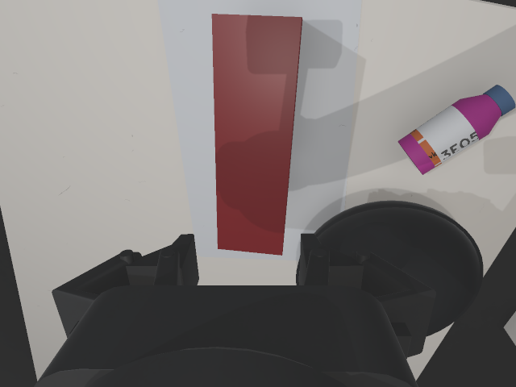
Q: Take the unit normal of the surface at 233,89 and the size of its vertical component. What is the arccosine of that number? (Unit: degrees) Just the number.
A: 0
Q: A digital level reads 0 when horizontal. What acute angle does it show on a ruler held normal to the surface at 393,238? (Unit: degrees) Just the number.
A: 90
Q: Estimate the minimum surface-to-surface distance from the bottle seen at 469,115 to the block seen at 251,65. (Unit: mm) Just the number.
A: 119
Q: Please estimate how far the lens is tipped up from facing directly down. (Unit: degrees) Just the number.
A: 28
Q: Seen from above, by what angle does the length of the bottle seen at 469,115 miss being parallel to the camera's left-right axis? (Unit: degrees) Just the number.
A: 42
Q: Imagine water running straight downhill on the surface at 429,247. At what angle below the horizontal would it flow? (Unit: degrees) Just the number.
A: 35
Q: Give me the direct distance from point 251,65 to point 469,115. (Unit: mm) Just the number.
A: 237
